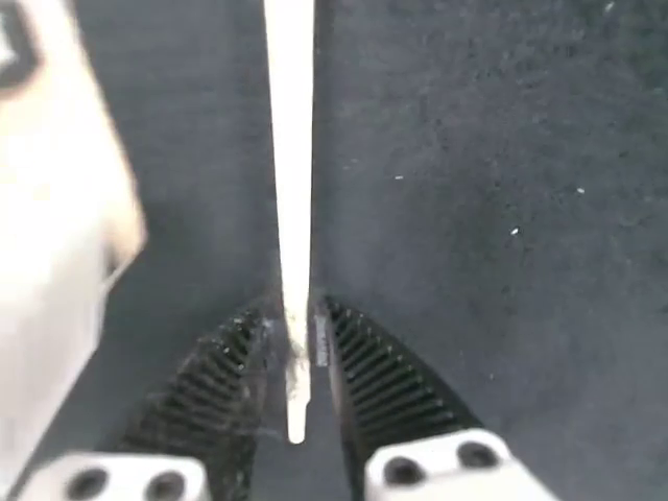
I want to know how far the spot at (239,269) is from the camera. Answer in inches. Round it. about 5 inches
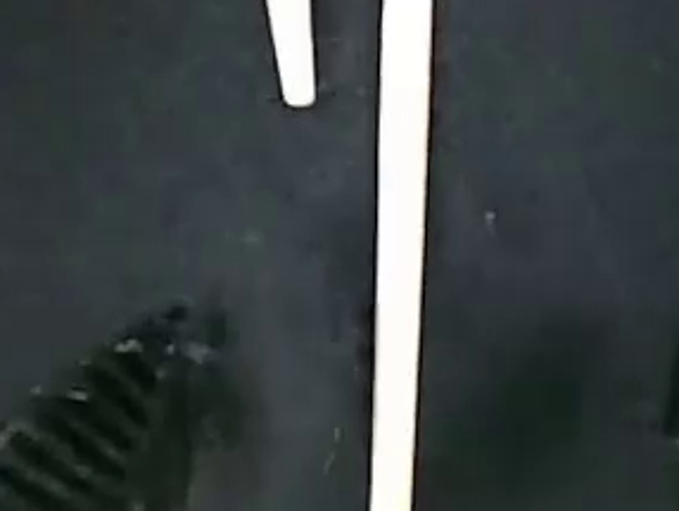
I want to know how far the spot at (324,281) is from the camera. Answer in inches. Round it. about 6 inches
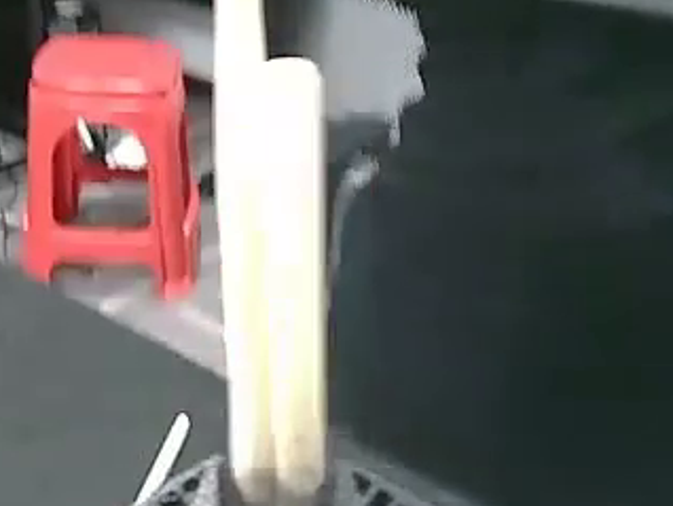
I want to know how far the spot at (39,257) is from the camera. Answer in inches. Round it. about 61 inches
